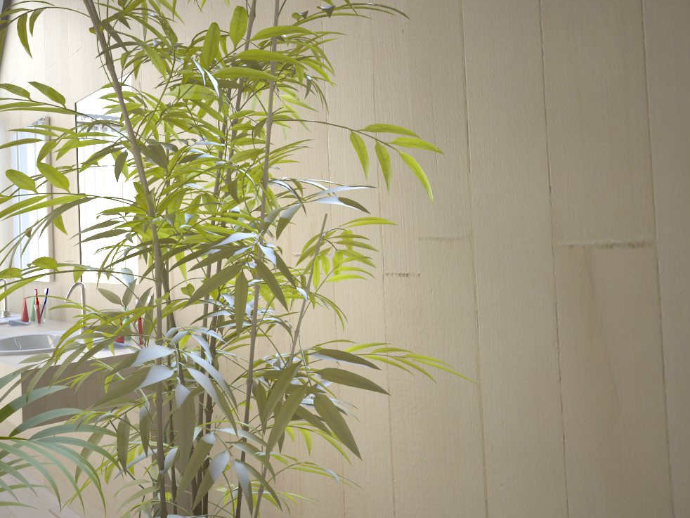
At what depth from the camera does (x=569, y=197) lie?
3.68 ft

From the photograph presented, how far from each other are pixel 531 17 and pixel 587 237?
43 cm

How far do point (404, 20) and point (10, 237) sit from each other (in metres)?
3.37

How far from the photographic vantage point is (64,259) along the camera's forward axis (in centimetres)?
316

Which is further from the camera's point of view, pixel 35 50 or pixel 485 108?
pixel 35 50

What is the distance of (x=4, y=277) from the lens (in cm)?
76

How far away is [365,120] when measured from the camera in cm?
150

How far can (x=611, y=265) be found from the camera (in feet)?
3.52

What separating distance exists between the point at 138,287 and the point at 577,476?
187 cm

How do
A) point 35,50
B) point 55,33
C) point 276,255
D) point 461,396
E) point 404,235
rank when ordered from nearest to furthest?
1. point 276,255
2. point 461,396
3. point 404,235
4. point 55,33
5. point 35,50

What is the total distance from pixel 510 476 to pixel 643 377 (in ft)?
1.17

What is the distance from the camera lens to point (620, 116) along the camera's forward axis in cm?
104

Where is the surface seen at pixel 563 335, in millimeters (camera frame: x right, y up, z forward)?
(401, -140, 1148)

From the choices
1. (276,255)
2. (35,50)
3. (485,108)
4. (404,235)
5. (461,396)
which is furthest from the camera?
(35,50)

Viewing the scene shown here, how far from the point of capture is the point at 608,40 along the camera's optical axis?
105cm

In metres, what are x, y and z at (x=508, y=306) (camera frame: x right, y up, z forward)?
(0.32, -0.09, 1.23)

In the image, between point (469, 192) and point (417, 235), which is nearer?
point (469, 192)

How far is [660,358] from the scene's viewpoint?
1.02 metres

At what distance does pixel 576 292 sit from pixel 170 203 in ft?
2.39

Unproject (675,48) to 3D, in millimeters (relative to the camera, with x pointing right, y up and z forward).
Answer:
(526, 334, 970)

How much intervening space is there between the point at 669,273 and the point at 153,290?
6.20 ft

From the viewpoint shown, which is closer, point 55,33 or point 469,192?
point 469,192

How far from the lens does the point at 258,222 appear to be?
3.61 feet
